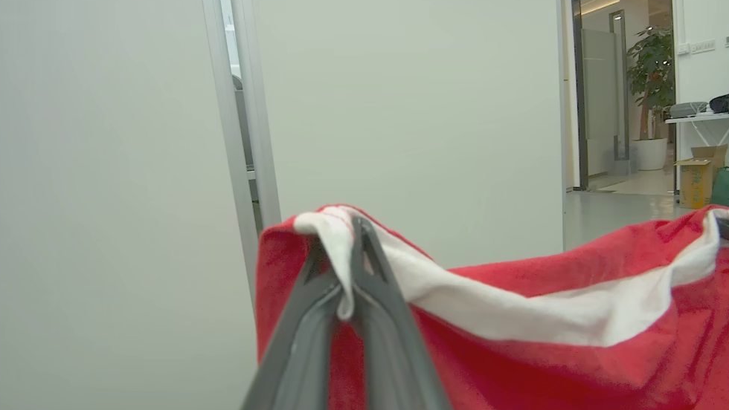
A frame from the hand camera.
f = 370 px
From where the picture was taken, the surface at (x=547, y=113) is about 1.145 m away.
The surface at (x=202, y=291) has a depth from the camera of 0.632 m.
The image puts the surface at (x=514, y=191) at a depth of 1.086 m.
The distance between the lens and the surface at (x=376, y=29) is 0.802 m.
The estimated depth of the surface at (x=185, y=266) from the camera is 0.614 m.
